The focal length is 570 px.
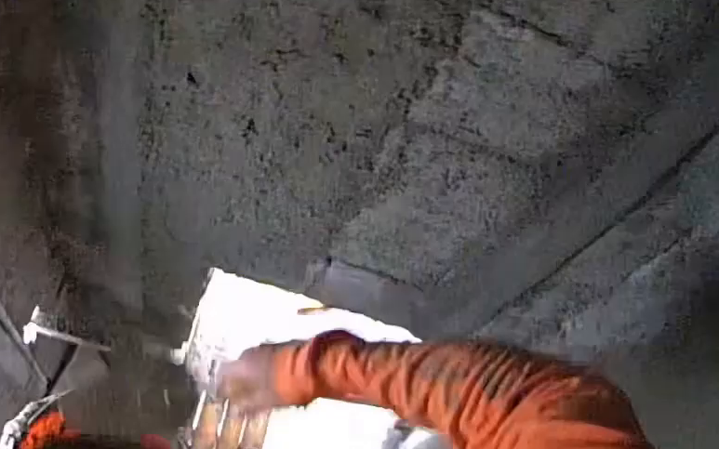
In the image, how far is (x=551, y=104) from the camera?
2.246 ft

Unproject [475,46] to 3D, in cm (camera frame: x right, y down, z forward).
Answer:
(13.9, -19.3, 62.3)

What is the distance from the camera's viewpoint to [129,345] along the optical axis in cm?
150.3

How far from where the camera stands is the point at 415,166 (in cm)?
82.1

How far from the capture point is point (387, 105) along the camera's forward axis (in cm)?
72.0

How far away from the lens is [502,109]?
70.5cm

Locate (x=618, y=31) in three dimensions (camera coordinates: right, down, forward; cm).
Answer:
(30.9, -19.8, 57.9)

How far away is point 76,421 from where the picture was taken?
63.17 inches

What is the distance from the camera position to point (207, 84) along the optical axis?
2.385 feet

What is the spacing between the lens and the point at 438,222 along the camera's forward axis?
92.7 cm

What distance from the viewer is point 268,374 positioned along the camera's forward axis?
0.530 metres
